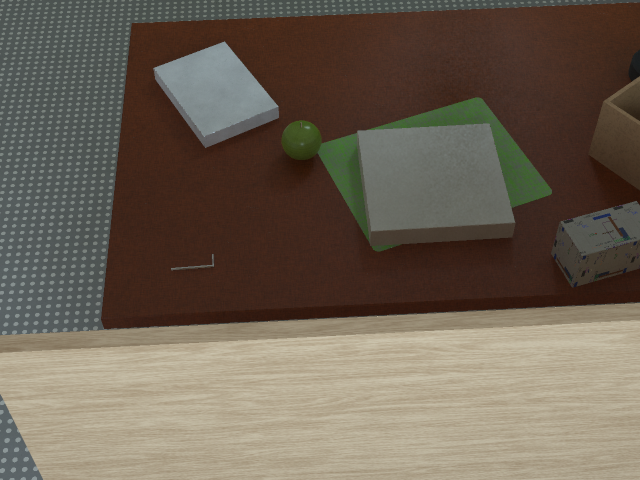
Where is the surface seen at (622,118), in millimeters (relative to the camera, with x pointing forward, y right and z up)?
(1553, 477, 192)

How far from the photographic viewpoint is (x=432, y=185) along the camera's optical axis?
1.566 meters

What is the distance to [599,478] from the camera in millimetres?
1205

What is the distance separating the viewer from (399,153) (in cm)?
161.2

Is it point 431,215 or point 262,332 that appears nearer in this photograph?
point 262,332

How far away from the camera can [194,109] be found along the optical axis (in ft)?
5.560

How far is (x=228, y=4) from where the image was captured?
2.977 metres

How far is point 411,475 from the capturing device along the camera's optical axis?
1169mm

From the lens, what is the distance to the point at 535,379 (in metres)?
1.014

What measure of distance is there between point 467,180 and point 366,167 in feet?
0.535

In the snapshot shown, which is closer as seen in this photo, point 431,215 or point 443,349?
point 443,349

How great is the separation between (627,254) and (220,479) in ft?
2.296

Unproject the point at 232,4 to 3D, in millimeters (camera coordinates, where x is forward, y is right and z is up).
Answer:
(2976, -264, 712)

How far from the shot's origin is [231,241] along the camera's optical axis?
1544mm

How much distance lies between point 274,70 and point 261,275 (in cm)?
47.1

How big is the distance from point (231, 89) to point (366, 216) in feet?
1.175

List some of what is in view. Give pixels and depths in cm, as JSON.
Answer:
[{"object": "box", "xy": [599, 244], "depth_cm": 143.5}]

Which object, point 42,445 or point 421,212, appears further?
point 421,212
